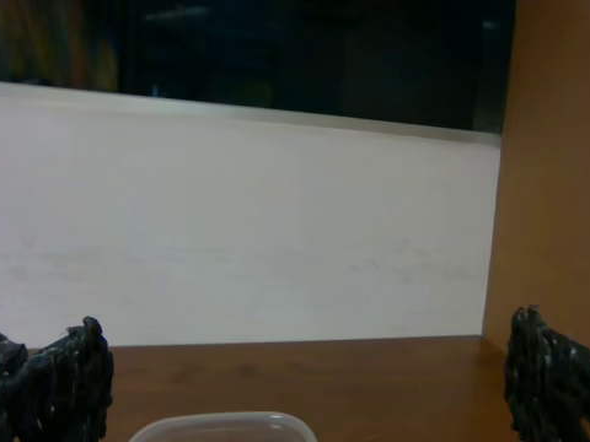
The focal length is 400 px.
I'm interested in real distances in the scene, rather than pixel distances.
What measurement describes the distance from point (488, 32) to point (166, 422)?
782 millimetres

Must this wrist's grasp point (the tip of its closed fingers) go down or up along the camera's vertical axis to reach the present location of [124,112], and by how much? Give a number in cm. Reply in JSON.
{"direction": "up", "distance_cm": 18.8}

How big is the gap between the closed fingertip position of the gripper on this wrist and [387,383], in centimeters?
54.1

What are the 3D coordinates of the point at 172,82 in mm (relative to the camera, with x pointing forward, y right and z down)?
(617, -189, -214)

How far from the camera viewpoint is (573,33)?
1.824 ft

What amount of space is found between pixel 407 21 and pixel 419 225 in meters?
0.351

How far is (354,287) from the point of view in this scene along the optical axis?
680mm

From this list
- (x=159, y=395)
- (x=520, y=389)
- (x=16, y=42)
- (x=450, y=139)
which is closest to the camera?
(x=520, y=389)

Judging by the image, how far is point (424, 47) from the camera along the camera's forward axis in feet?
2.261

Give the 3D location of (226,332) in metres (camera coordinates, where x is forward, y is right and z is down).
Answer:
(0.645, -0.109, 0.179)

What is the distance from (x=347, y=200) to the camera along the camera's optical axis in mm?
652

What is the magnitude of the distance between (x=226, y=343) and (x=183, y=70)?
43.7 cm

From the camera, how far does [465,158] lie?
68.6 centimetres

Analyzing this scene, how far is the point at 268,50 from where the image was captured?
63.9 cm

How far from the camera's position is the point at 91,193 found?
1.868ft

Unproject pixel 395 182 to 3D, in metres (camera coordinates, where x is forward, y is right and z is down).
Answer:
(0.665, 0.168, -0.065)

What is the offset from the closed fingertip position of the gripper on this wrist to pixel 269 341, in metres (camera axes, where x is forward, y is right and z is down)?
(0.570, -0.042, 0.167)

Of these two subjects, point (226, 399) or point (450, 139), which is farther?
point (450, 139)

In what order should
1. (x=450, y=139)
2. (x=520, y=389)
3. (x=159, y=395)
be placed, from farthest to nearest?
(x=450, y=139)
(x=159, y=395)
(x=520, y=389)

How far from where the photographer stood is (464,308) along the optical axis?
0.734 meters

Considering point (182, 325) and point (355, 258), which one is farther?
point (355, 258)

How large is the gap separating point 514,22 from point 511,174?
0.943 ft

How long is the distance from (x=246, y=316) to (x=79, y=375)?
57.7cm

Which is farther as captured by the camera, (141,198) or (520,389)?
(141,198)

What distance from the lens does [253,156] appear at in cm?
60.9

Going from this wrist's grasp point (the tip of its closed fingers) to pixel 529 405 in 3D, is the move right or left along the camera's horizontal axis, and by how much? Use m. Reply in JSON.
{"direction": "right", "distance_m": 0.046}

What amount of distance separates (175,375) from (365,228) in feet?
1.203
